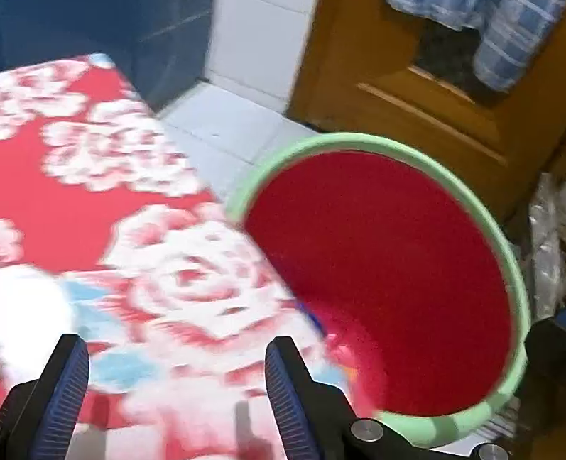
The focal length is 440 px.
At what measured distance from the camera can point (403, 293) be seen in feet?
1.483

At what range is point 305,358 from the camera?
207 millimetres

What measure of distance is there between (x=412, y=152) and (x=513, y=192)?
40.21 inches

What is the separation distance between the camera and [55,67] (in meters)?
0.322

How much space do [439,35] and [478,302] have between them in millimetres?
909

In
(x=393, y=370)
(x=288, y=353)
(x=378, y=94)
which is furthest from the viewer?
(x=378, y=94)

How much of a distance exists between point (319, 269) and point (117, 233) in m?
0.284

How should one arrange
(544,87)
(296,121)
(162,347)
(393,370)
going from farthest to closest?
1. (296,121)
2. (544,87)
3. (393,370)
4. (162,347)

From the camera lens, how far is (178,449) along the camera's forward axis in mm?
160

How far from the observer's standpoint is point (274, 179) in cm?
33.8

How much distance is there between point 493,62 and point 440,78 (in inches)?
7.25

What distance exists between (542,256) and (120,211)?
2.437ft

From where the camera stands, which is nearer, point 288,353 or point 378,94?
point 288,353

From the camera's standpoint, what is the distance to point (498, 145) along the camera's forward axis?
45.06 inches

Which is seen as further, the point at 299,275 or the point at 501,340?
the point at 299,275

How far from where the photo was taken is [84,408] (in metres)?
0.158

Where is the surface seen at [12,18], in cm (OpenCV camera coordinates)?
(-41.6, -35.2, 54.7)

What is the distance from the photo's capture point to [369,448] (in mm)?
76

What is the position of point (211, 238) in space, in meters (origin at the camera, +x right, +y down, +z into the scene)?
(-0.039, 0.005, 0.241)

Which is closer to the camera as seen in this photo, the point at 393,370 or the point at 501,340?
the point at 501,340

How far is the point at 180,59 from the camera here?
3.804 feet

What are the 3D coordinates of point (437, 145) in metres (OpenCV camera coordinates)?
(0.464, -0.240, 1.221)

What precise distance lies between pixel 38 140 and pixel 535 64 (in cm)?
114.8
